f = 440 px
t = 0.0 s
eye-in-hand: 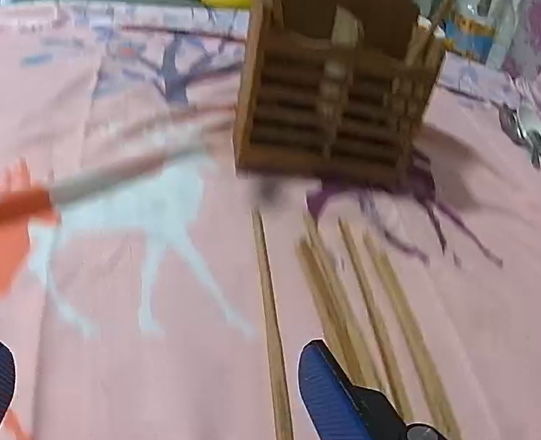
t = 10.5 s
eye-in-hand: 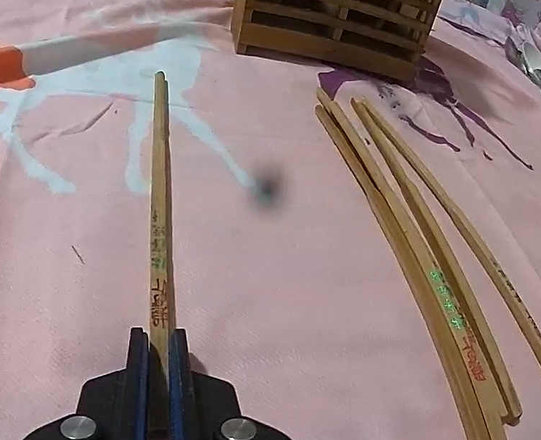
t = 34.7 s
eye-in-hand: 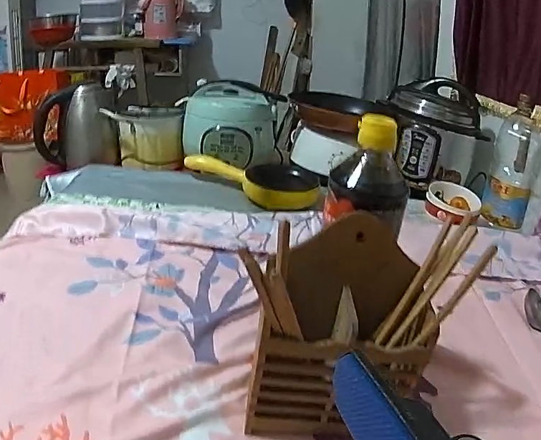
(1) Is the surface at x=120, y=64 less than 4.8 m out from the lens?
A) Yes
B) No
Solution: A) Yes
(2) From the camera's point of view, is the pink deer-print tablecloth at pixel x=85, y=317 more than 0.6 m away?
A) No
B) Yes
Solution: A) No
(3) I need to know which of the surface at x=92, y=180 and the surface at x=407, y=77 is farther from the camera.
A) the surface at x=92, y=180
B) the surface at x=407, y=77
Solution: B) the surface at x=407, y=77
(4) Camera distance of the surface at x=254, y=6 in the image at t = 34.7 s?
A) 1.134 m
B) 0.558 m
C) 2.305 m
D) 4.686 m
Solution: C) 2.305 m
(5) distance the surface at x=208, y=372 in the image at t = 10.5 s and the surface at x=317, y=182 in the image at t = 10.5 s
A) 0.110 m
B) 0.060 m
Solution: A) 0.110 m
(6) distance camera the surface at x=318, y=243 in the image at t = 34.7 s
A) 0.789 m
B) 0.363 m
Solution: B) 0.363 m
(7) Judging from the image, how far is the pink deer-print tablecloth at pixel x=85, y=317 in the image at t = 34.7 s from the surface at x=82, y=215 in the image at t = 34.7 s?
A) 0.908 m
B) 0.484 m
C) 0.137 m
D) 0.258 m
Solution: D) 0.258 m
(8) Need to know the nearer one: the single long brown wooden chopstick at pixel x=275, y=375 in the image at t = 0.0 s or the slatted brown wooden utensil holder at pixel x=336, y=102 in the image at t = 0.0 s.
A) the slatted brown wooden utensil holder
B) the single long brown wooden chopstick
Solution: B) the single long brown wooden chopstick
